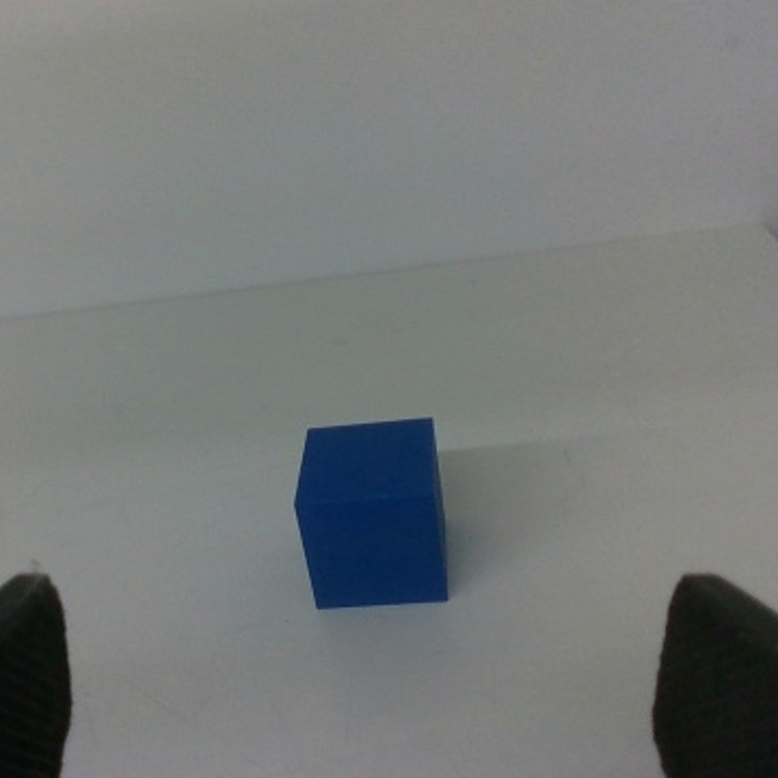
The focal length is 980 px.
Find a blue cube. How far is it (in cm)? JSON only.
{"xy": [370, 517], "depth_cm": 33.5}
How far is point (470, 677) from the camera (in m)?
0.34
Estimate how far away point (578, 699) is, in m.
0.32
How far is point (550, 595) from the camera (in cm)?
36.2
